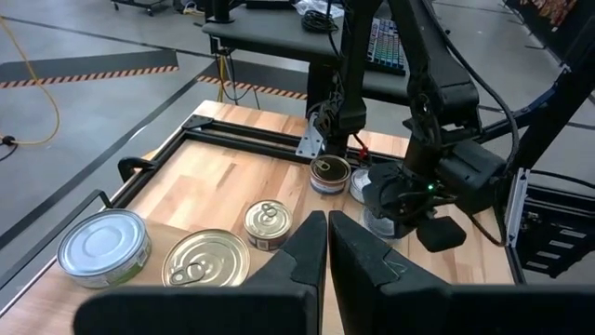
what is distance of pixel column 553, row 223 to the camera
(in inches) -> The depth is 24.4 inches.
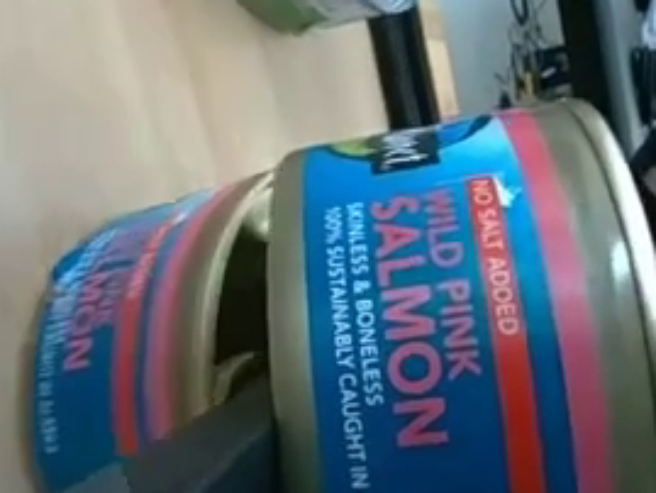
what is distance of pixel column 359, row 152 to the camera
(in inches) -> The depth is 4.3 inches.
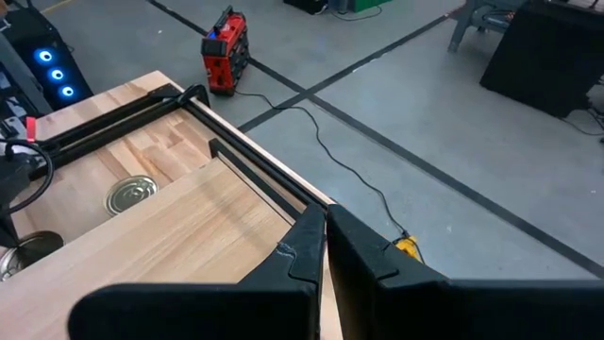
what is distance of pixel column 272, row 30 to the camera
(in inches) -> The depth is 115.9 inches.
